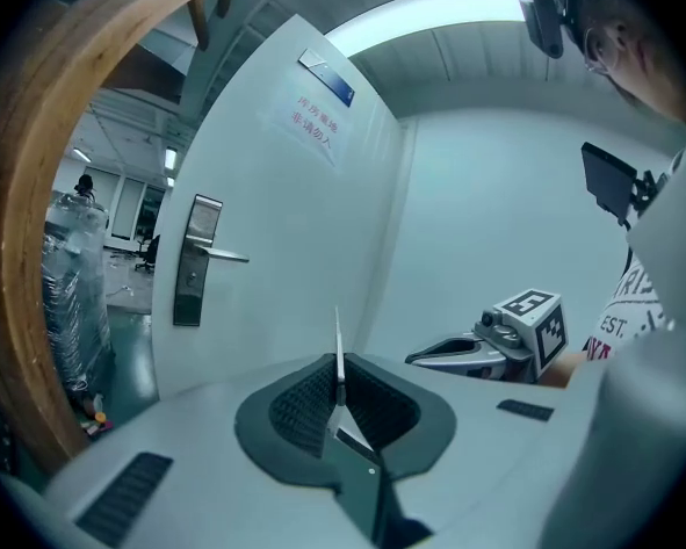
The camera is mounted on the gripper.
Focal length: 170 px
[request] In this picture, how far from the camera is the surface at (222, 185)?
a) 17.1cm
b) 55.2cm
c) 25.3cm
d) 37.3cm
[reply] d) 37.3cm
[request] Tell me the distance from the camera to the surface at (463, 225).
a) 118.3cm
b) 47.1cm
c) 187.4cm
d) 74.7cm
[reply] d) 74.7cm
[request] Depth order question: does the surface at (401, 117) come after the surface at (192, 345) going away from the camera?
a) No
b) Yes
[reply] b) Yes
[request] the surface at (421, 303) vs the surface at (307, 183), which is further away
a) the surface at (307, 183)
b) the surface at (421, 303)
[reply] b) the surface at (421, 303)
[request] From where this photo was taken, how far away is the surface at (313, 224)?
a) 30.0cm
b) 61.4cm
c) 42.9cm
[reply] b) 61.4cm
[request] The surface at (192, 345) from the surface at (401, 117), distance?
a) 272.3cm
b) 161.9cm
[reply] b) 161.9cm
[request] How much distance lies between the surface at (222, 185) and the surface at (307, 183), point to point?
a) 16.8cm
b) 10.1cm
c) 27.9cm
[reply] c) 27.9cm
